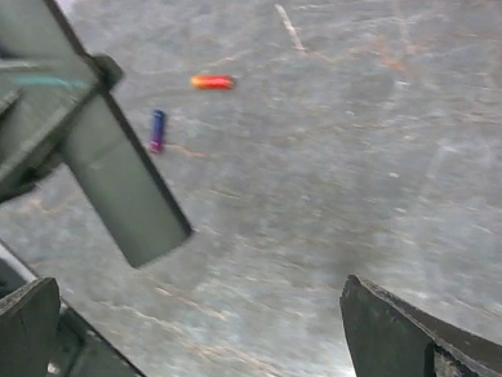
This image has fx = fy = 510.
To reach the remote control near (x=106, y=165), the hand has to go left.
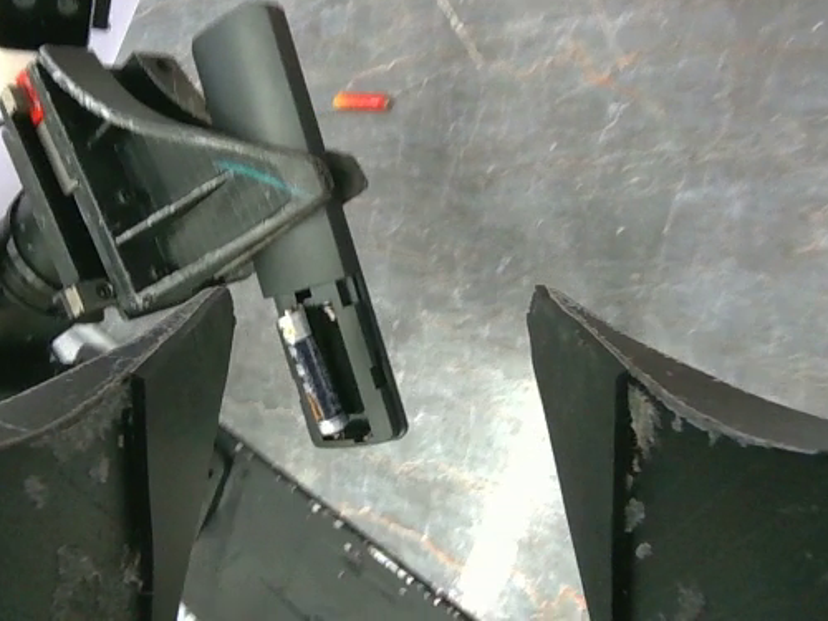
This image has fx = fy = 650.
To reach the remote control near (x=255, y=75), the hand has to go left.
